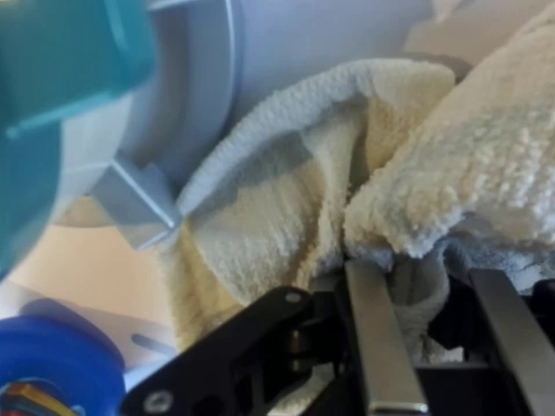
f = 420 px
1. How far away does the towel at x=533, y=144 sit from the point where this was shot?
Roughly 100 millimetres.
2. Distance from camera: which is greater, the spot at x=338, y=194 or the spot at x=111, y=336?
The spot at x=111, y=336.
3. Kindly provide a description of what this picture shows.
A close-up view shows a gripper with black parts and metallic fingers at a cream-coloured terry cloth, with a grey plastic object, a teal object and a blue round container nearby.
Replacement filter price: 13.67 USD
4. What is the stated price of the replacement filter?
The stated price of the replacement filter is 13.67 USD.
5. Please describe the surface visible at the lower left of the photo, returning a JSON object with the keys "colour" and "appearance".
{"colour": "pale beige", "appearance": "smooth and plain, with shadows across it"}
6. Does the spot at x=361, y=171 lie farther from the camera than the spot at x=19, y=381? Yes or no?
No.
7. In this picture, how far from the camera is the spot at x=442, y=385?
Roughly 79 millimetres.
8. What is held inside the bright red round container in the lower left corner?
The round container in the lower left corner is blue rather than red, and it holds something with orange and yellow colouring.
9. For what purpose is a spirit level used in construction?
A spirit level is used to determine whether a surface is perfectly horizontal or vertical.
